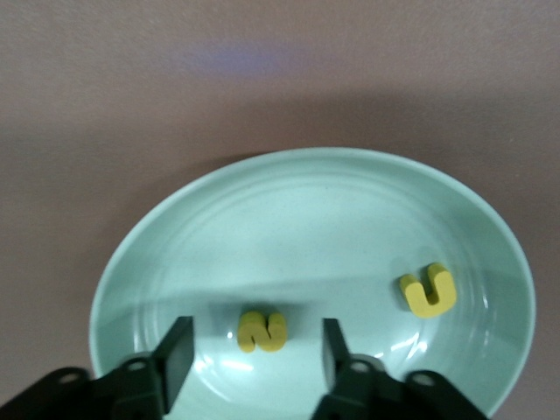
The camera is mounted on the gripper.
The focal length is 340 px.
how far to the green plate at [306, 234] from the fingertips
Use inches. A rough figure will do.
2 inches

